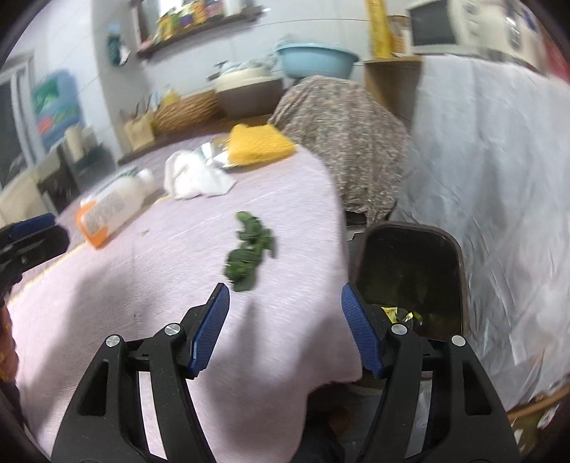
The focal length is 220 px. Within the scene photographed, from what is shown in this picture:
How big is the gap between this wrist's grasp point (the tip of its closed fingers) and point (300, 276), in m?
0.03

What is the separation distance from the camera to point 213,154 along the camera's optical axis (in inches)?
11.62

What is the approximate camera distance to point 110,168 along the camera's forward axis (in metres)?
0.87

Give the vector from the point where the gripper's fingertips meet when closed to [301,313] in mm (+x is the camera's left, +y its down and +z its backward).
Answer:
(-9, 18, -6)

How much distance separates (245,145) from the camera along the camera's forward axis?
29.7 cm

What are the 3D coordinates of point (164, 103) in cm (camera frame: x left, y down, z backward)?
(70.5, -73.1, -96.8)

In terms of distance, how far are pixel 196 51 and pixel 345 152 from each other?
101.6 cm

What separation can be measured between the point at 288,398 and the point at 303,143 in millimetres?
785

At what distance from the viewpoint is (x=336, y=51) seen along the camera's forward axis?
59.4 cm

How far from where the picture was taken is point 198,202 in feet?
0.87

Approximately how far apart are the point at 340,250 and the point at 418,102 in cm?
60.9

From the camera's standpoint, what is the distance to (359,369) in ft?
0.35

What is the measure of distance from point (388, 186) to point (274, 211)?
794 mm

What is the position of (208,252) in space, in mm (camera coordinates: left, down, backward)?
(71, 20, -192)

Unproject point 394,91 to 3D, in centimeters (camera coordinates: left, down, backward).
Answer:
(-61.2, -78.0, -94.4)

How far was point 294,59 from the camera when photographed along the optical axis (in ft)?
2.15

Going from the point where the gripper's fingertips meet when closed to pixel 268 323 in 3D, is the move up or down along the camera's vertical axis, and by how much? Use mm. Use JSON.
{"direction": "down", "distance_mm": 24}

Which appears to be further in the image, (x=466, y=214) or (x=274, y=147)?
(x=466, y=214)

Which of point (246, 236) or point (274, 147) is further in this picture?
point (274, 147)

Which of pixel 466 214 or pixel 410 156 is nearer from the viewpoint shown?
pixel 466 214

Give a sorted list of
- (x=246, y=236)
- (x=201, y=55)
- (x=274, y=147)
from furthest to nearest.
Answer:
(x=201, y=55), (x=274, y=147), (x=246, y=236)

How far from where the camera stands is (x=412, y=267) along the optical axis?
444 millimetres

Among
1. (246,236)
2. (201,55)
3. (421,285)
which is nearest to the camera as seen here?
(246,236)

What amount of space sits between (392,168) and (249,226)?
80.9 cm

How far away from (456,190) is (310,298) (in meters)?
0.47

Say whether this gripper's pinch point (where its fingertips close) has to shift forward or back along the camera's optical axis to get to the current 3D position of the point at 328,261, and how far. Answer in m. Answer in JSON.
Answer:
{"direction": "forward", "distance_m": 0.036}

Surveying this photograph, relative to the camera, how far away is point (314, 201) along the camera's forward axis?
0.749 ft
